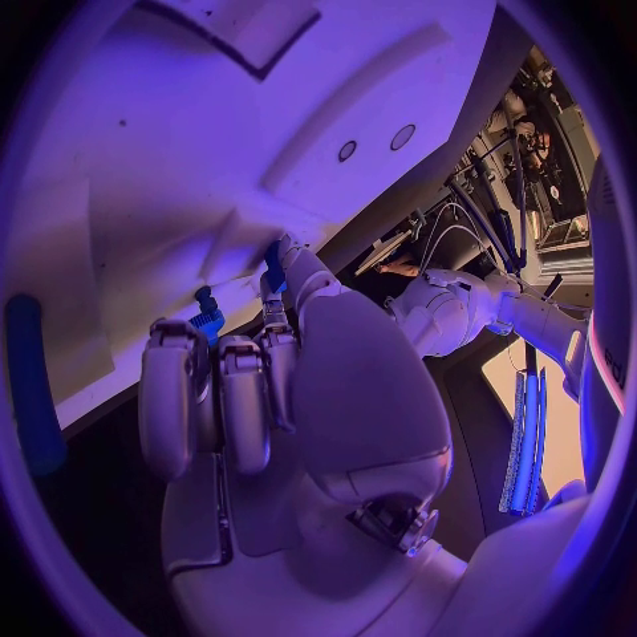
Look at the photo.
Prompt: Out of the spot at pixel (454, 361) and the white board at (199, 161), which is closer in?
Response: the white board at (199, 161)

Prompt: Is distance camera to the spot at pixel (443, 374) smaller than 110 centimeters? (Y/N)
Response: N

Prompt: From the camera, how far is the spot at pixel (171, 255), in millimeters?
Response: 72 millimeters

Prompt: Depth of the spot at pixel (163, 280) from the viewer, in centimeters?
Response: 8.0 centimeters

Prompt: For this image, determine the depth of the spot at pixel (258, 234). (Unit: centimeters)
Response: 10.6 centimeters

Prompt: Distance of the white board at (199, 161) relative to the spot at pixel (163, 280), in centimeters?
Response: 6.3 centimeters

